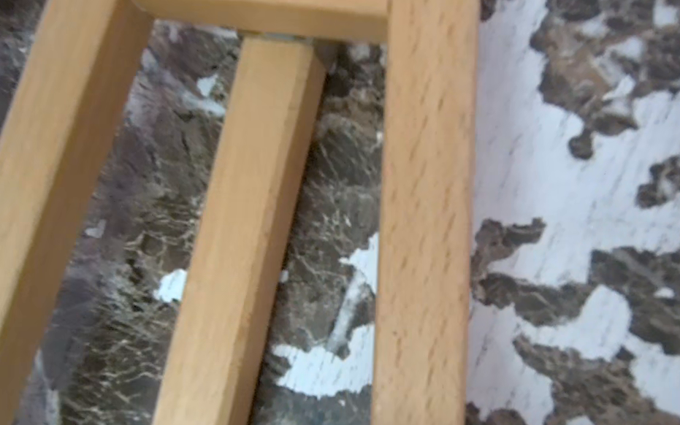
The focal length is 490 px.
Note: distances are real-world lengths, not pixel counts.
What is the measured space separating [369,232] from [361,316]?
0.067 ft

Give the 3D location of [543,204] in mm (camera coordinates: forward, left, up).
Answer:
(116, -50, 1)

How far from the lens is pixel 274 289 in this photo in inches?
4.97

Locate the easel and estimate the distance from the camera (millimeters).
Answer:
[421, 228], 94 millimeters

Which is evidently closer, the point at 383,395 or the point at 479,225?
the point at 383,395

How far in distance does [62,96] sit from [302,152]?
56 mm

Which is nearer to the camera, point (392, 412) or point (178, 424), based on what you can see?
point (392, 412)

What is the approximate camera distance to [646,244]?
10.7 cm

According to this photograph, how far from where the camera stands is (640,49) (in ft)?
0.388

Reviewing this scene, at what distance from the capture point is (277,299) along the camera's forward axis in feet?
0.434

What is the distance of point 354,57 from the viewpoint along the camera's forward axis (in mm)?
143

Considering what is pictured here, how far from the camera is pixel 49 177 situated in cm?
12.2

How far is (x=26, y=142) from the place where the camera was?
0.412ft

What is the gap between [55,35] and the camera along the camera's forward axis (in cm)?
12.9

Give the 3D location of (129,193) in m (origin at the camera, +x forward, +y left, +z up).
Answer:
(0.156, 0.062, 0.004)

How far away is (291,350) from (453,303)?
54 millimetres

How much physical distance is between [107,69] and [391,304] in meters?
0.088

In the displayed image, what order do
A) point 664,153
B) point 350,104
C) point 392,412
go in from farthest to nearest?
point 350,104 → point 664,153 → point 392,412
